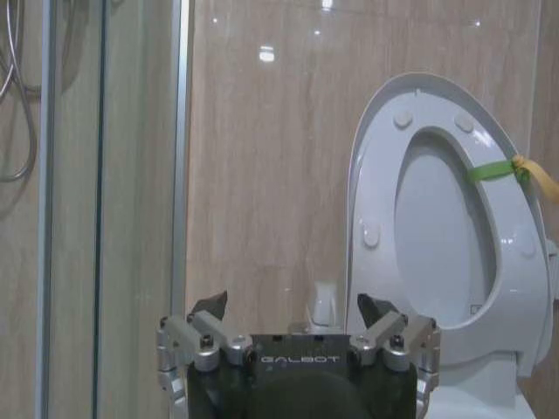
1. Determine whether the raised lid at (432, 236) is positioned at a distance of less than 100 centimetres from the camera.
yes
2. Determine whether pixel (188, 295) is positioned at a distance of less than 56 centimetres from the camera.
no
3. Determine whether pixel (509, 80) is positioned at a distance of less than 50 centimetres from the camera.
no
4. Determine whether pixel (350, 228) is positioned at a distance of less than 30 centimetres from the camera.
no
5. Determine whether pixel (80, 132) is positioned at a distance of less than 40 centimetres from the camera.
no
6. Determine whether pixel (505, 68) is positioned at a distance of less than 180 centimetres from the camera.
yes
